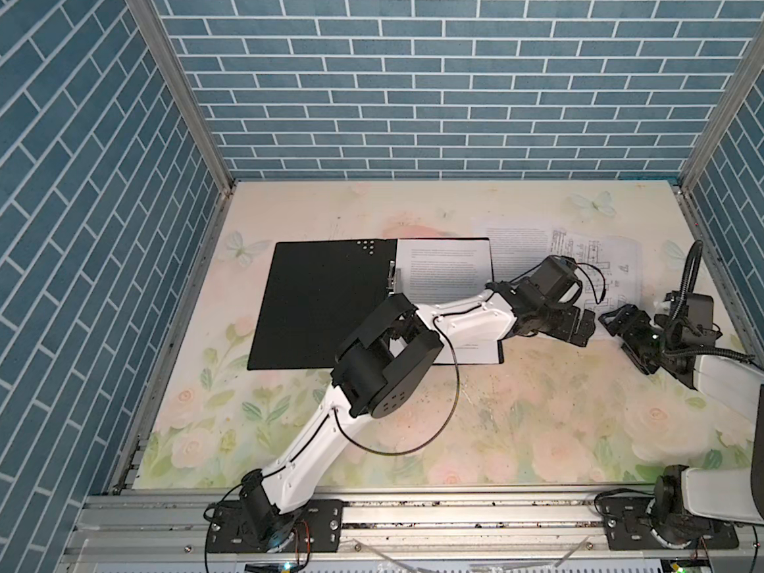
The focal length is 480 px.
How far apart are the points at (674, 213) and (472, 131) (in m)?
0.542
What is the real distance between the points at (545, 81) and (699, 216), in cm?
55.2
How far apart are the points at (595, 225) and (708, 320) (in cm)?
46.8
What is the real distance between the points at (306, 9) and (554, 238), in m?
0.716
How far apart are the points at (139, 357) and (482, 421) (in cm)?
65.9
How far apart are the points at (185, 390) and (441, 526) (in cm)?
52.1
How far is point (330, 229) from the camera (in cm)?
114.4
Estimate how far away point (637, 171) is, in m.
1.266
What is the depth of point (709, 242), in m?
1.189
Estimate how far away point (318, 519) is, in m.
0.753
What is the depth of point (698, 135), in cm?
118.6
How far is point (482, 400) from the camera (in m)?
0.884
